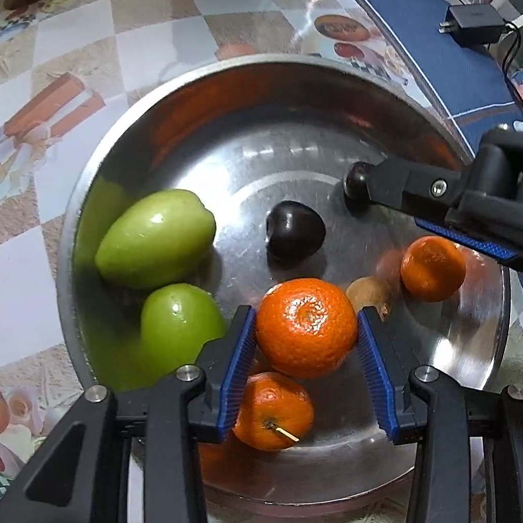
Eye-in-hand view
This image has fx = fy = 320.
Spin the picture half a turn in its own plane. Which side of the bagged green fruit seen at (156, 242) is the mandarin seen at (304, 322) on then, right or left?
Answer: left
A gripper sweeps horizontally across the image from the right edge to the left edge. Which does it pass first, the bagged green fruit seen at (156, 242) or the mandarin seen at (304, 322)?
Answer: the mandarin
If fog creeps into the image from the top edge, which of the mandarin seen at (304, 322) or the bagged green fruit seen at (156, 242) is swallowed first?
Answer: the bagged green fruit
